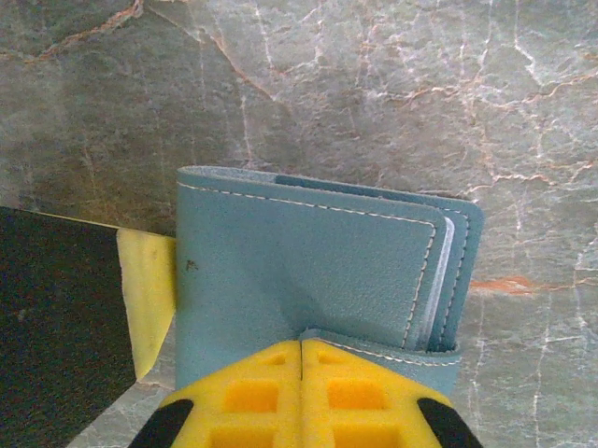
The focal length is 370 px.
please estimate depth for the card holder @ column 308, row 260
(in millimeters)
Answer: About 91 millimeters
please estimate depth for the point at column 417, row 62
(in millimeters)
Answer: About 93 millimeters
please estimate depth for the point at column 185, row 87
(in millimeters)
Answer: About 101 millimeters
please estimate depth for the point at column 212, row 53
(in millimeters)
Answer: About 98 millimeters
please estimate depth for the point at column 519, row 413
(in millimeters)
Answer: About 118 millimeters
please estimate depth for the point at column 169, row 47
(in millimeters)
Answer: About 99 millimeters
